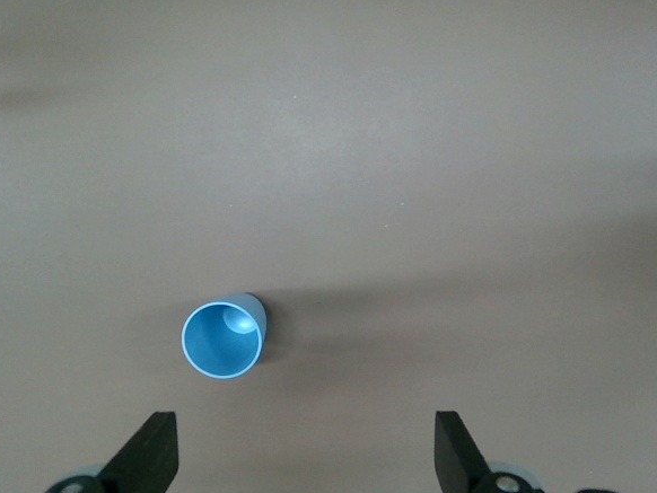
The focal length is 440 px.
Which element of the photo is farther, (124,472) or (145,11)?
(145,11)

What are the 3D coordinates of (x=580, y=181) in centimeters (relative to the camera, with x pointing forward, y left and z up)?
(52.4, -30.6, 7.9)

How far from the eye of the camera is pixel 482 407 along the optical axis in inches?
21.89

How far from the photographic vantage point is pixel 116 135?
0.52 metres

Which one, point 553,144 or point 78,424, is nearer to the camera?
point 553,144

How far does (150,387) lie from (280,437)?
17.8cm

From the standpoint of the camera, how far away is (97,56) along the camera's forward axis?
50.9cm

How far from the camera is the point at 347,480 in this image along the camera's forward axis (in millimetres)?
568

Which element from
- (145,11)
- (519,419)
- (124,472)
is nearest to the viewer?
(124,472)

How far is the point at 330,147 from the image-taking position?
52.1cm

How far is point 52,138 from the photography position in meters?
0.52

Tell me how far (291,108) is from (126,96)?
7.58 inches

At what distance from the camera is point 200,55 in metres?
0.51

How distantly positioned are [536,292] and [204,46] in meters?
0.50

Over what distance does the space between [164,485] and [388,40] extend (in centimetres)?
50.0

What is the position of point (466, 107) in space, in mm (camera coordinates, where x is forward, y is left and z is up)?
(515, -163, 164)

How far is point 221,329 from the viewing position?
518 mm

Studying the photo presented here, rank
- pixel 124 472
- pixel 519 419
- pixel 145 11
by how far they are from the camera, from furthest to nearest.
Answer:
pixel 519 419, pixel 145 11, pixel 124 472

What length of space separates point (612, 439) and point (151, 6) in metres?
0.78

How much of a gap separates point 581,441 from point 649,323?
177 mm

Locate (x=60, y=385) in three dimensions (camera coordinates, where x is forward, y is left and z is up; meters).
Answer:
(0.553, 0.341, -0.177)

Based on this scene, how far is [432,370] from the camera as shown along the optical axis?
1.807 ft

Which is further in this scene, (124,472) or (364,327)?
(364,327)
